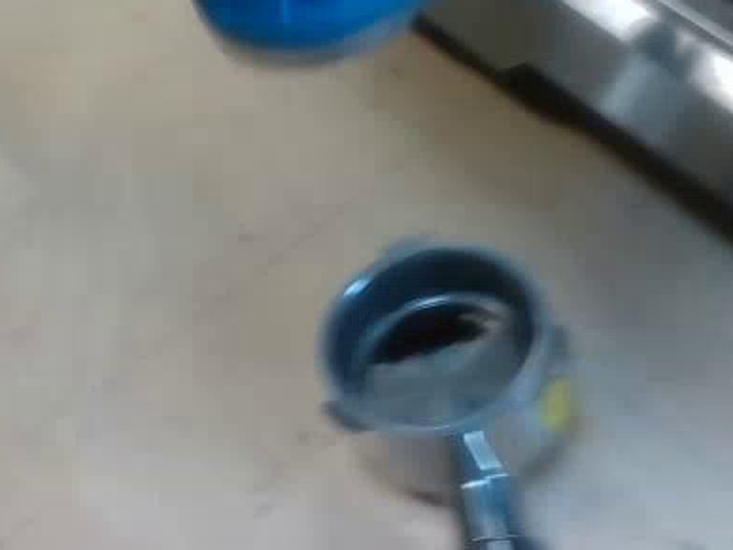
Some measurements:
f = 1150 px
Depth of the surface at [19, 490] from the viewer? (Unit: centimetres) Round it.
32 cm or so.

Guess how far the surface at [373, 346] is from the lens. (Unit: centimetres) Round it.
30 cm or so.

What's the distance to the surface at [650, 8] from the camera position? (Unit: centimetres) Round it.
Close to 31 cm.

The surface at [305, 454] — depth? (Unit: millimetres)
I'd estimate 309 mm.

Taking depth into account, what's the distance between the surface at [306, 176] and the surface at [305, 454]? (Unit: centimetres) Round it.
Roughly 10 cm.

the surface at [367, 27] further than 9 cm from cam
Yep

